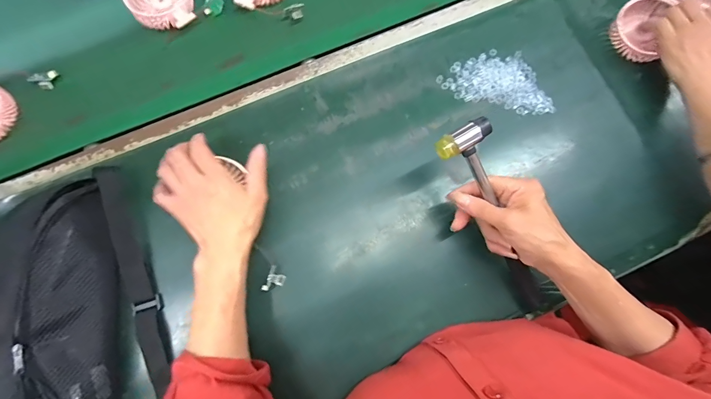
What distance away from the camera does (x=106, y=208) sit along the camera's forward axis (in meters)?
0.40

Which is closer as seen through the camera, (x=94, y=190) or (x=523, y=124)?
(x=94, y=190)

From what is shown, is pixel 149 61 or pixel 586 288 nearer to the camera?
pixel 586 288

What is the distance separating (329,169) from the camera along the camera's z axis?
0.45m

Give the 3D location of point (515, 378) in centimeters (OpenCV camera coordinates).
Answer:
(13.4, 14.9, 28.4)

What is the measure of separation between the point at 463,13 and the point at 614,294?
423mm

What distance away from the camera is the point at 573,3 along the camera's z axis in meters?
0.52

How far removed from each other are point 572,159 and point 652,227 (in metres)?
0.13

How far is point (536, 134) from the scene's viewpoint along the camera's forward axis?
471 mm

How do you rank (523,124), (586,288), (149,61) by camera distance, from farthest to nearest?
1. (149,61)
2. (523,124)
3. (586,288)

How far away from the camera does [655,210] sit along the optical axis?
45.3 cm

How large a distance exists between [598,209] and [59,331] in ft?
2.14

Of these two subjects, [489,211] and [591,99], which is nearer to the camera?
[489,211]

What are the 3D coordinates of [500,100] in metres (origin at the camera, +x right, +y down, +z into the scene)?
(0.204, -0.139, 0.477)

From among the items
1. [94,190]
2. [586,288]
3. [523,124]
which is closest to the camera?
[586,288]

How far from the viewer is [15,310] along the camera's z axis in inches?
13.44

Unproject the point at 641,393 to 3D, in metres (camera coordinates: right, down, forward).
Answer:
(0.220, 0.149, 0.262)

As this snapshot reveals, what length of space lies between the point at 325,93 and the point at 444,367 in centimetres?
36.4

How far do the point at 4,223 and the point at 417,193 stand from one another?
1.589 feet

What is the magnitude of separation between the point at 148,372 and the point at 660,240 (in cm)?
65.5

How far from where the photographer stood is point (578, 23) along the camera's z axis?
512 mm

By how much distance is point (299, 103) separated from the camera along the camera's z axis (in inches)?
18.39

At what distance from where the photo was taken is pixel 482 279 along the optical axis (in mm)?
429
